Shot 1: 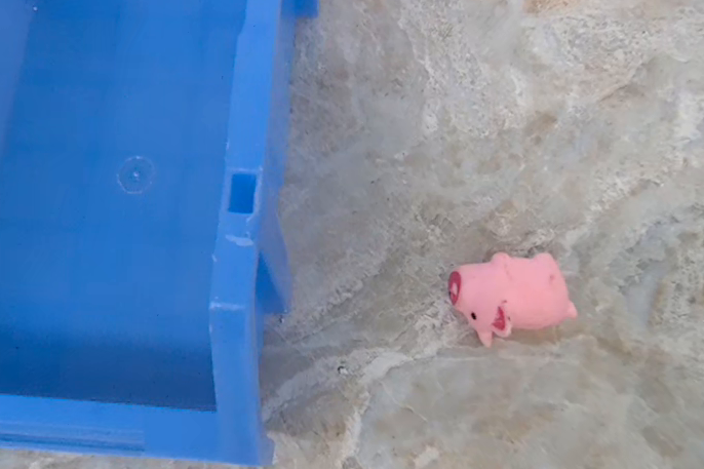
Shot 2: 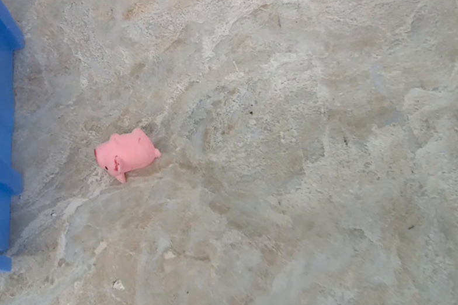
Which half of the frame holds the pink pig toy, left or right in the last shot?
Left
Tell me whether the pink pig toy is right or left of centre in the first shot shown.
Right
